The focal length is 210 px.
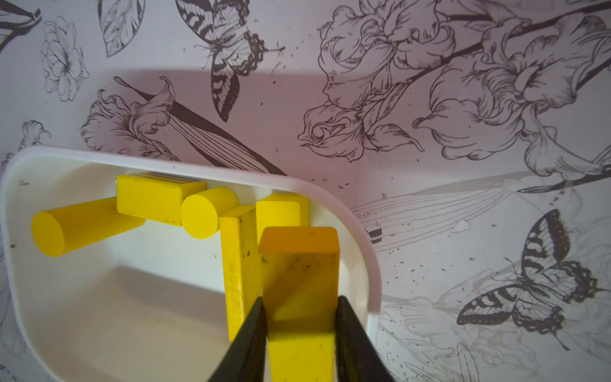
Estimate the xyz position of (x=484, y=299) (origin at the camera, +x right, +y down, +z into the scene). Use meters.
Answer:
(0.128, 0.072, 0.148)

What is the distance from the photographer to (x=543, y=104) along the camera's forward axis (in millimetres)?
126

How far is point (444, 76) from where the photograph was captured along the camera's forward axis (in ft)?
0.440

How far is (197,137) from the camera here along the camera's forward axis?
0.581 ft

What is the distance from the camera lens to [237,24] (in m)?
0.157

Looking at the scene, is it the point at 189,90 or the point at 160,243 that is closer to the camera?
the point at 189,90

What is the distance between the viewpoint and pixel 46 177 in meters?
0.152

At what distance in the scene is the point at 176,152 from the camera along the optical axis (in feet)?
0.602

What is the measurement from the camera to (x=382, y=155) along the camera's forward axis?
0.149 meters

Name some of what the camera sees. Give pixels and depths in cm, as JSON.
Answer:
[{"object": "yellow block", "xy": [299, 265], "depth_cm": 8.0}, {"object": "white tray", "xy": [370, 265], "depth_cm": 9.6}]

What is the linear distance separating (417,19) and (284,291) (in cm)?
16.3

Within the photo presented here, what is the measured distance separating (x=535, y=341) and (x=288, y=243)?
0.630ft

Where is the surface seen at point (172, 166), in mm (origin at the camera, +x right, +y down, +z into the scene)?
(-64, -9, 107)

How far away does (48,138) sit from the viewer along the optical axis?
21.4cm

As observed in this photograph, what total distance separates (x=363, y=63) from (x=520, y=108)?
96 millimetres

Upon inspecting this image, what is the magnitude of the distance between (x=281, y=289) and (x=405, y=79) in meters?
0.138

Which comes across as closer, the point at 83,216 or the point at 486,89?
the point at 486,89
